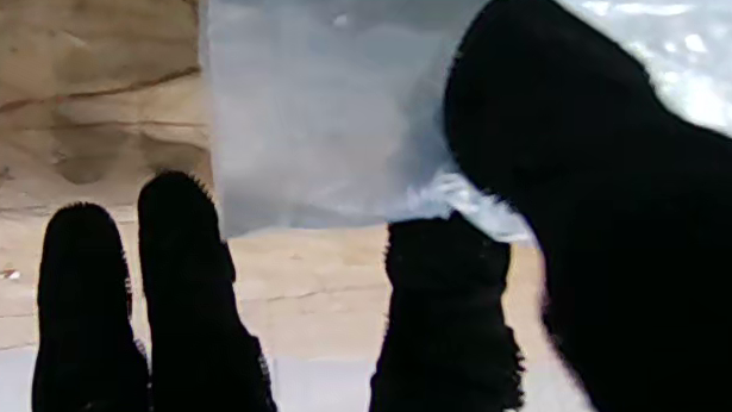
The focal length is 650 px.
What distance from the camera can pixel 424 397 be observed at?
0.118 m

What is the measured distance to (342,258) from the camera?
0.238m

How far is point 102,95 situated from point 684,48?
9.7cm

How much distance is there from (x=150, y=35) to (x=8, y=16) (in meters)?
0.021

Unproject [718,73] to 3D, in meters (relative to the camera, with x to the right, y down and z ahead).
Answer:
(0.058, -0.023, 0.122)

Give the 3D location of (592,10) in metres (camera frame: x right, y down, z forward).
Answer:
(0.032, -0.029, 0.102)

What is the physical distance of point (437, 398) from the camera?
4.63 inches

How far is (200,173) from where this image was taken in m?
0.146

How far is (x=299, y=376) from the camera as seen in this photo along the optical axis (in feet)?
1.528

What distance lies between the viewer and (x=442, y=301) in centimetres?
12.2

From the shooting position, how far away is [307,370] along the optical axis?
471 mm

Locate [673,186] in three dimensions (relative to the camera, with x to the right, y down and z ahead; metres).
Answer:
(0.028, -0.002, 0.069)

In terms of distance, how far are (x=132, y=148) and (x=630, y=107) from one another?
0.312 ft

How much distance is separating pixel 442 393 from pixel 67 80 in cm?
8.4

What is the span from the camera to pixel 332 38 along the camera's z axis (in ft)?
0.318

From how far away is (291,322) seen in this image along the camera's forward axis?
1.078 ft

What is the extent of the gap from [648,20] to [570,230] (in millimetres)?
51
